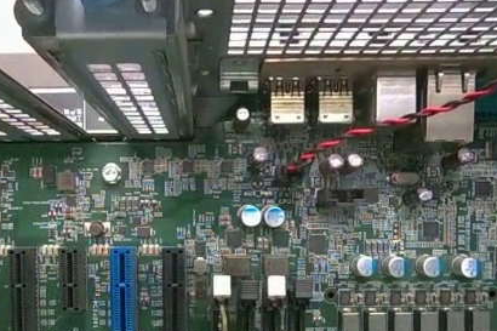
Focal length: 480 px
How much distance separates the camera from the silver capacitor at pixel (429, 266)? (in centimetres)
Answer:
18.5 centimeters.
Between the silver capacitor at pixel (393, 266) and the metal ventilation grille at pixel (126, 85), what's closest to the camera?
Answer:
The metal ventilation grille.
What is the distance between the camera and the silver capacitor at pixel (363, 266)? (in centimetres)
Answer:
18.5 centimeters.
